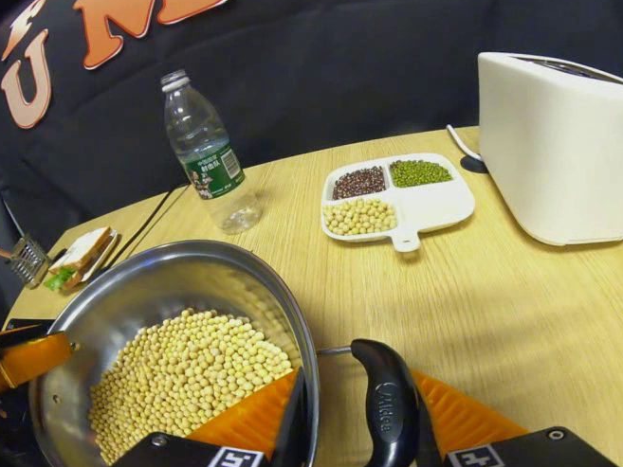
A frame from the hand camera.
Estimate the distance between the camera and point (443,121).

52.8 centimeters.

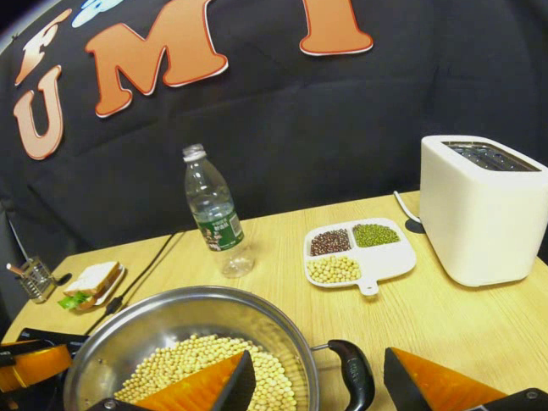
Estimate the distance between the camera and point (397,236).

38.0 centimeters.

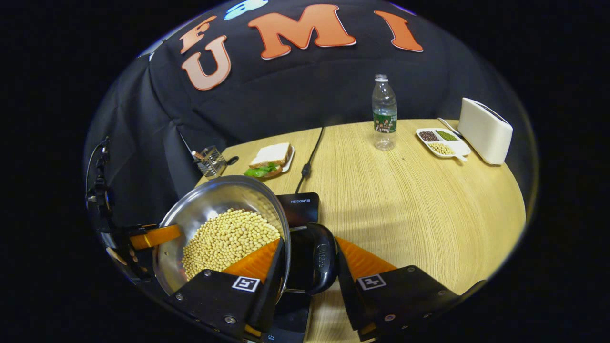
Estimate the distance between the camera and point (273,160).

37.8 centimeters.

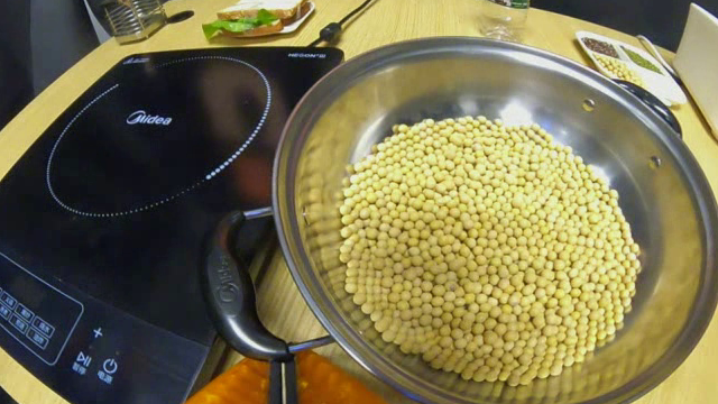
Estimate the distance between the camera and point (164,308).

15.0 centimeters.

